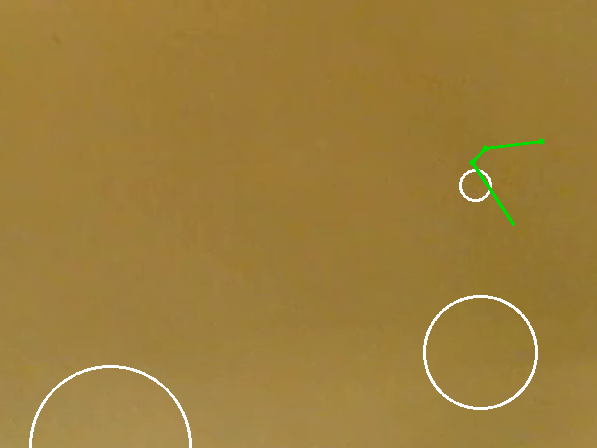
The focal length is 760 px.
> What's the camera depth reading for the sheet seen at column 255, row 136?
approximately 10.1 centimeters
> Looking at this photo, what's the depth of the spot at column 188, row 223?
approximately 10.3 centimeters
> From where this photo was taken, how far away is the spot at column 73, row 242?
approximately 10.3 centimeters
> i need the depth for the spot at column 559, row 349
approximately 11.5 centimeters
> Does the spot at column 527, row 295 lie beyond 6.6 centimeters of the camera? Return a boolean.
true
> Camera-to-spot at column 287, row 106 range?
approximately 10.0 centimeters
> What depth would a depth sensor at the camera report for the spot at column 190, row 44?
approximately 9.6 centimeters
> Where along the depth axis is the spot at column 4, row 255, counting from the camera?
approximately 10.2 centimeters
